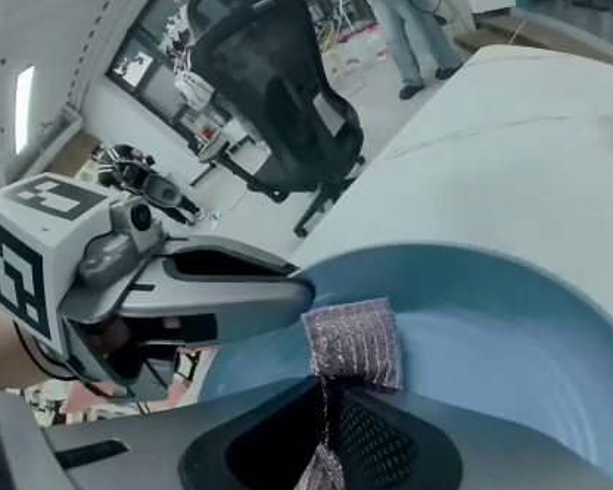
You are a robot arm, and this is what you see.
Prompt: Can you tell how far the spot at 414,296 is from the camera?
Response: 10.6 cm

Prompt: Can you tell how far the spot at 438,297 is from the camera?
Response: 9.8 cm

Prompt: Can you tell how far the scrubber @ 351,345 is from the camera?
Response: 10.1 cm

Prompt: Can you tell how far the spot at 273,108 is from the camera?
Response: 68.8 cm

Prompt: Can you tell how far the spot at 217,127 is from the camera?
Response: 342.0 cm

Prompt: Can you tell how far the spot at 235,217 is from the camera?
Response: 214.5 cm

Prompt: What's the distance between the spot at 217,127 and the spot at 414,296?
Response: 415.5 cm

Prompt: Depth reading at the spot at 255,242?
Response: 169.9 cm

